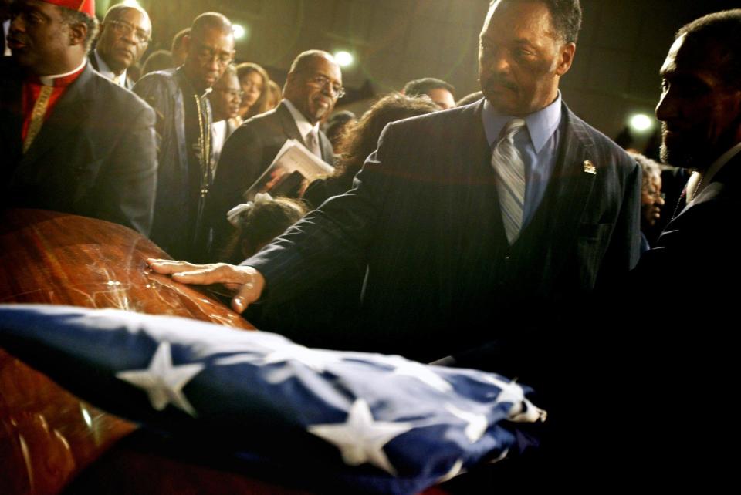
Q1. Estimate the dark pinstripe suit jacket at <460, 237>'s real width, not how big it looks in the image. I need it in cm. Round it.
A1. Around 58 centimeters

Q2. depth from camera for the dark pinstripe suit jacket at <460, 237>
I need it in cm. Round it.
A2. Around 203 centimeters

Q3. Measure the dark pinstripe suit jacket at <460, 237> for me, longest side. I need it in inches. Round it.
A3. Around 39 inches

